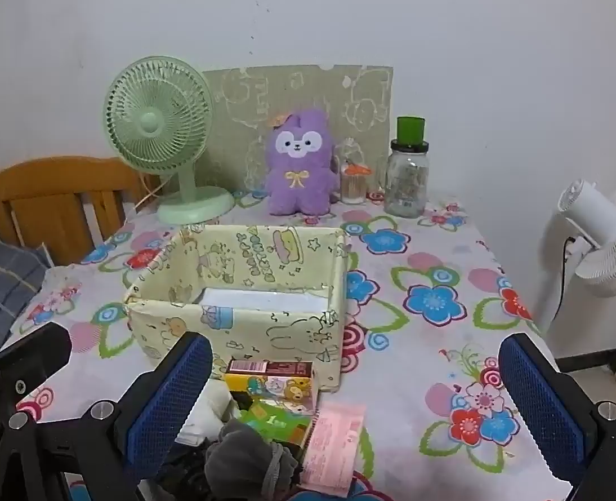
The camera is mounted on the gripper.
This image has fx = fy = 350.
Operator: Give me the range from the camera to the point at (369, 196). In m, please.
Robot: 0.734 m
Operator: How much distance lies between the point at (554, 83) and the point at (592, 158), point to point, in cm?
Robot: 23.3 cm
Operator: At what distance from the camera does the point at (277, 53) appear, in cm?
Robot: 64.7 cm
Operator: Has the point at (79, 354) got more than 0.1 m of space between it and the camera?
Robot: yes
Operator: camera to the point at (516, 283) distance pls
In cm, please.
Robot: 84.3 cm
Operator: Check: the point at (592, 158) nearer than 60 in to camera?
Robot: yes
